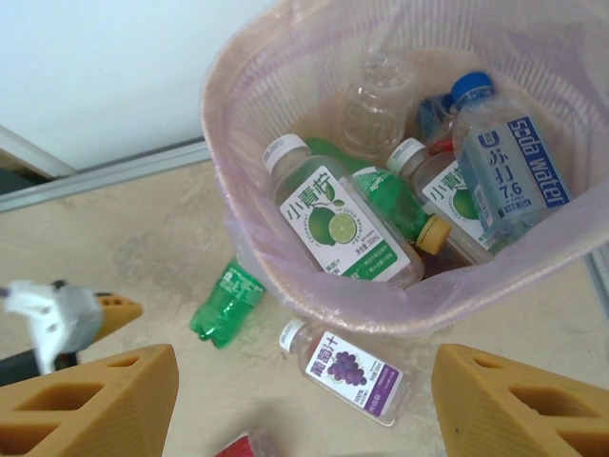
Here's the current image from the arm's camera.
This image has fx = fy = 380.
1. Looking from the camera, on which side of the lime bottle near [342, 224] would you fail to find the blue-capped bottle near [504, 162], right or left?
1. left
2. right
1.
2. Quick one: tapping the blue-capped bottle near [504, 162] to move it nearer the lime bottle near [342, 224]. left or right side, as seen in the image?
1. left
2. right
2.
